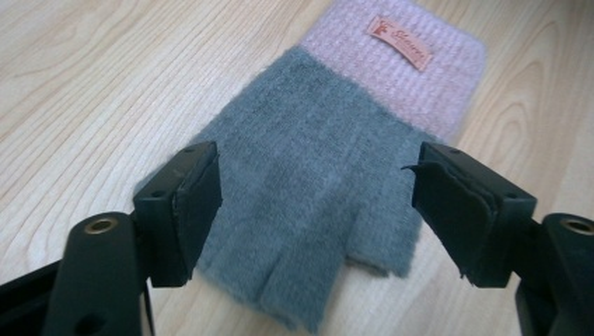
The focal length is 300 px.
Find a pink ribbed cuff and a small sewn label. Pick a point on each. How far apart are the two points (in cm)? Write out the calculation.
Pink ribbed cuff: pixel (426, 95), depth ≈ 13.6 cm
Small sewn label: pixel (384, 30), depth ≈ 13.7 cm
Offset in the image plane ≈ 3.6 cm
Depth offset = 13.7 − 13.6 = 0.1 cm
Total distance = √(offset in the image plane² + depth offset²) = √(3.6² + 0.1²) = 3.6 cm
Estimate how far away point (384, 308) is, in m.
0.137
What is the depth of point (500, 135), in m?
0.174
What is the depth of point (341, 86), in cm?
13.8
